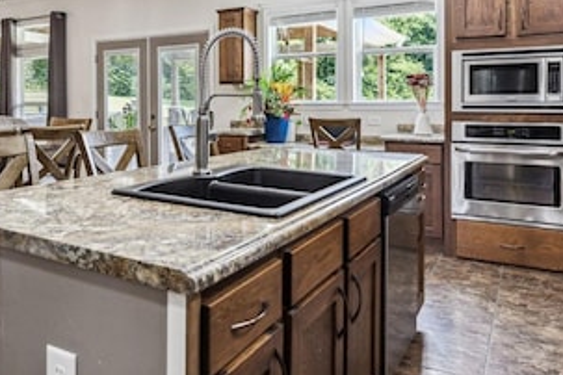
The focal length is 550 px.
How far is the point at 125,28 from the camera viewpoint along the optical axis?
6.35 m

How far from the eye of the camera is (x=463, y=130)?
413 centimetres

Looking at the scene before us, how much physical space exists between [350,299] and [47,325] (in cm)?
93

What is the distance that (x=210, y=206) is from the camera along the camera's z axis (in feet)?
4.62

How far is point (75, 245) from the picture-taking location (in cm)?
105

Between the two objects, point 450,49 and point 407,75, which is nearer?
point 450,49

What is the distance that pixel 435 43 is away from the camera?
195 inches

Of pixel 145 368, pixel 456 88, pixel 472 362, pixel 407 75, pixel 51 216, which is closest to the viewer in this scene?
pixel 145 368

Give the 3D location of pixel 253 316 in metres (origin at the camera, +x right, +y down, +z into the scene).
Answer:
(-0.06, 0.25, 1.16)

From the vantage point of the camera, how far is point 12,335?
3.90ft

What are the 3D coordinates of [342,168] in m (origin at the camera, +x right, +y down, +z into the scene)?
(0.23, -0.09, 2.29)

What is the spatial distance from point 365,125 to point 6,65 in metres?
5.15

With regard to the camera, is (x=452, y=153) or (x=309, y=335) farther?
(x=452, y=153)

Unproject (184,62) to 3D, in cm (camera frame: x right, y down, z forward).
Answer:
(-113, -146, 614)

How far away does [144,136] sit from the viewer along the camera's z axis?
6527 millimetres

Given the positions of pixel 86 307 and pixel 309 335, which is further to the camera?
pixel 309 335

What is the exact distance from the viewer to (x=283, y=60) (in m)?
5.62

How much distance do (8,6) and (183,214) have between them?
293 inches

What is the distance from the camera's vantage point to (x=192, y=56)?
6.07 metres

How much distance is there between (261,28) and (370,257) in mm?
4160

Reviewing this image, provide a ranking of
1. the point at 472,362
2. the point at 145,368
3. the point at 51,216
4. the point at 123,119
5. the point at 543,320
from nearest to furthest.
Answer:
the point at 145,368 → the point at 51,216 → the point at 472,362 → the point at 543,320 → the point at 123,119

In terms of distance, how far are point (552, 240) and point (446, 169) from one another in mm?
775

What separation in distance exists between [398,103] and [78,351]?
441 cm
